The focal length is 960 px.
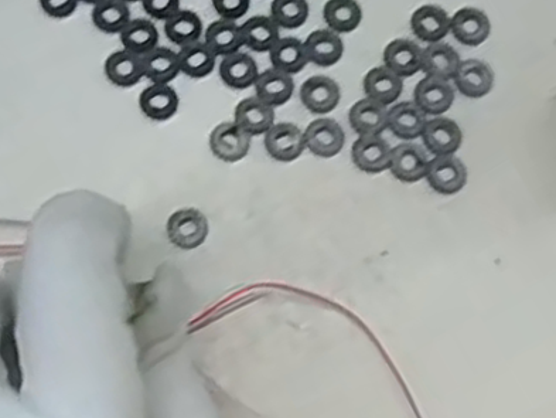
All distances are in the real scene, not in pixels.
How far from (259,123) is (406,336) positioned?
69 mm

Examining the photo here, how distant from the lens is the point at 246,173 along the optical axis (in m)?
0.261

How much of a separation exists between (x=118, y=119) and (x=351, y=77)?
6.5 centimetres

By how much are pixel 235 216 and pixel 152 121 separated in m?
0.035

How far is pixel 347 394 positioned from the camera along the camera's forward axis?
24.7 cm

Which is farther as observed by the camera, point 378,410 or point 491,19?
point 491,19

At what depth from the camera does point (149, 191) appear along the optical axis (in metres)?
0.255

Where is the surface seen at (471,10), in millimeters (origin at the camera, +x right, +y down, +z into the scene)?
(54, -55, 275)

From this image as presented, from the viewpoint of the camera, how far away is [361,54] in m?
0.270

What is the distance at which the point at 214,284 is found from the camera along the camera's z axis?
25.0 centimetres

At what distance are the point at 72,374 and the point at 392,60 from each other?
0.133m

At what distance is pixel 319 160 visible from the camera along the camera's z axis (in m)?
0.263

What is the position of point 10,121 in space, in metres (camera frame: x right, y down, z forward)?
(-0.072, -0.024, 0.255)

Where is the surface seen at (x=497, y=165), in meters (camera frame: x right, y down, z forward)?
(0.059, -0.012, 0.267)

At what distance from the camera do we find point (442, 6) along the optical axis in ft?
0.903

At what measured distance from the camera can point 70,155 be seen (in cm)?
25.4

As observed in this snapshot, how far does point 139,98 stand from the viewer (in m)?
0.261

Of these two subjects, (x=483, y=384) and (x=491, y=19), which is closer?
(x=483, y=384)

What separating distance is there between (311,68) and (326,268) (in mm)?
56

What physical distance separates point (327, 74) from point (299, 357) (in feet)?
0.258

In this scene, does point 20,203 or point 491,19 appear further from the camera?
point 491,19
